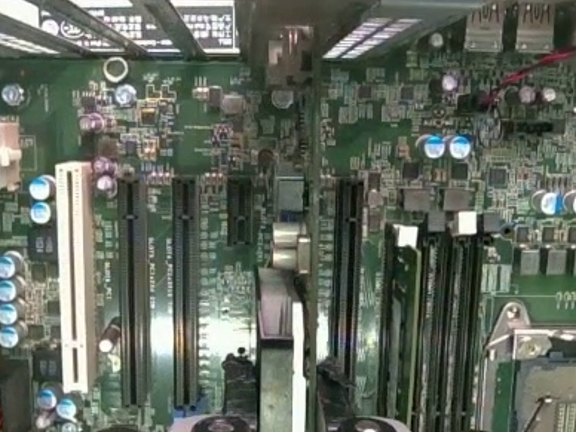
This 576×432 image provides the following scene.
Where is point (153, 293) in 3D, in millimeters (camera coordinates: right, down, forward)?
(-52, 30, 224)

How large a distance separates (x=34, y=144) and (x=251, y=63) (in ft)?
0.283

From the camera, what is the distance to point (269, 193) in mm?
222

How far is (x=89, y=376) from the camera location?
0.716ft

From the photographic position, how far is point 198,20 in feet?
0.448

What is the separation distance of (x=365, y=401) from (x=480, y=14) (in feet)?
0.493

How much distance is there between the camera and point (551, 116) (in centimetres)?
22.4

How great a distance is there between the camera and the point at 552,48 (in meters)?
0.208

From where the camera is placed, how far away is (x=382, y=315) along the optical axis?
23.2 cm

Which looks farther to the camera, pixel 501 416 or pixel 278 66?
pixel 501 416

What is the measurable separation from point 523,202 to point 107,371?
0.174m

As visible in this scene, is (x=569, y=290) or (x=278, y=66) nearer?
(x=278, y=66)

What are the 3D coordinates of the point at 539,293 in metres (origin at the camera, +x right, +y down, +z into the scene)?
(0.098, 0.030, 0.235)

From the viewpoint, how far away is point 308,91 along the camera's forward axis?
21.7 cm

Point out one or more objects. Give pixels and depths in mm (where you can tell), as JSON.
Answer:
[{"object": "gpu", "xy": [279, 358]}, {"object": "motherboard", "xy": [227, 134], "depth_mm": 217}]

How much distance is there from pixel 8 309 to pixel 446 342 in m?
0.169

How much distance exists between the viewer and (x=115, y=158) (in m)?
0.215
